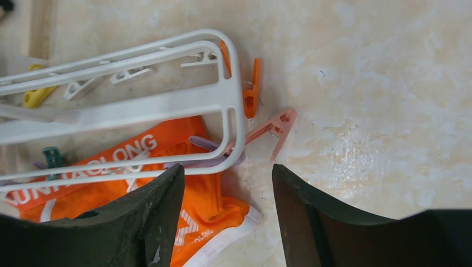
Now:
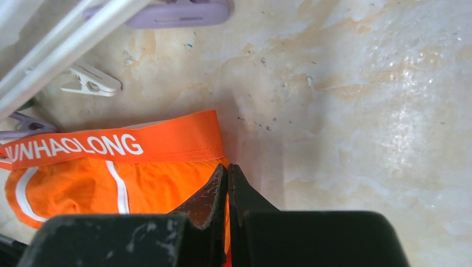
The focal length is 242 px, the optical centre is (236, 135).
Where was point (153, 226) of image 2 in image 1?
on the gripper
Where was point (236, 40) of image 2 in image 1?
[268, 152]
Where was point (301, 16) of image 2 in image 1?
[307, 147]
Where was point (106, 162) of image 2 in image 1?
hidden
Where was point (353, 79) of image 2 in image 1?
[333, 184]
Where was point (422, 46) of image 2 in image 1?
[366, 173]
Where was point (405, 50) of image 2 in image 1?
[359, 173]
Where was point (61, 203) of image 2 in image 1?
hidden
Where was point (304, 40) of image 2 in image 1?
[308, 160]
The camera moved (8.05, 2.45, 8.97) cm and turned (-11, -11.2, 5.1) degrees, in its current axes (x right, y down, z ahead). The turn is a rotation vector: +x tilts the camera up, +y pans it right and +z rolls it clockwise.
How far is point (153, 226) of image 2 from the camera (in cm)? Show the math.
Match in image 1: it moves with the camera, so can't triangulate
Depth by eye ≈ 3.3 cm
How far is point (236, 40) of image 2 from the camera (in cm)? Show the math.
Match in image 1: (268, 152)
Lens distortion: small
With the camera's turn undone = (268, 152) rotated by (11, 11.2, -5.1) degrees = (318, 100)
Parallax in x = 318 - 236 = 82 px
Pixels from centre = 318 - 236 = 82 px
Depth = (focal length × move right - pixels from centre × move ahead) / parallax = (242 × 8.05 - 82 × 8.97) / 82 = (1948.1 - 735.54) / 82 = 1212.56 / 82 = 14.8 cm
